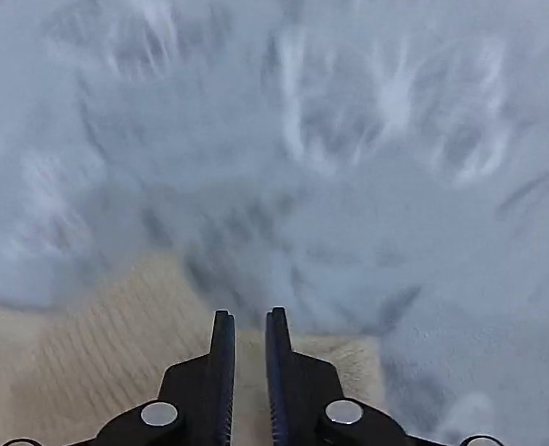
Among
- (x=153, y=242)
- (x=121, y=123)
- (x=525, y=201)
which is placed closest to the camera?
(x=525, y=201)

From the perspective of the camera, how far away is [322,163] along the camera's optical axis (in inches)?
7.82

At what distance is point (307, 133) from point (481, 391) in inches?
5.28

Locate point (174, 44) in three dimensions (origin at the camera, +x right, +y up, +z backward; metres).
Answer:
(-0.058, 0.106, -0.249)

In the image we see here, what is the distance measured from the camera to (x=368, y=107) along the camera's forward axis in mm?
205

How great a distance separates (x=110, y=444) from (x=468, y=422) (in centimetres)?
13.1

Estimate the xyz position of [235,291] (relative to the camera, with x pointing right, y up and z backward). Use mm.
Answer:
(-16, -28, -183)

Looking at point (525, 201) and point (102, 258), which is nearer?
point (525, 201)

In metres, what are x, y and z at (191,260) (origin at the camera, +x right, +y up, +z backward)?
(-0.036, -0.016, -0.193)

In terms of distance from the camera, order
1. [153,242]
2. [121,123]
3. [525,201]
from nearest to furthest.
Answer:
1. [525,201]
2. [153,242]
3. [121,123]

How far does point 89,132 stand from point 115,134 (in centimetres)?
1.9

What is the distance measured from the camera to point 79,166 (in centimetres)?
22.7

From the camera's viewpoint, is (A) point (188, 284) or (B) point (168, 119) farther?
(B) point (168, 119)

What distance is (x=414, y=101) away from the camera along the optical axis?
0.661 ft

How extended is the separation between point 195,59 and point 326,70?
0.07m

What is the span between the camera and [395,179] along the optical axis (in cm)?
18.9

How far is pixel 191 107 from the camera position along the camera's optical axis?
22.6 centimetres

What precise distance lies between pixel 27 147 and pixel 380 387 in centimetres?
23.5

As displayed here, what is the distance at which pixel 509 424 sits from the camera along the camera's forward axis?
0.462 ft

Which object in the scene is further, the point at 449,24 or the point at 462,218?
the point at 449,24

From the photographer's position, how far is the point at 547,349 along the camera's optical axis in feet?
0.49

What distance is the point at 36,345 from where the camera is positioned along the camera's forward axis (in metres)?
0.19

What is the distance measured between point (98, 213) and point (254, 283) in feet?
0.29
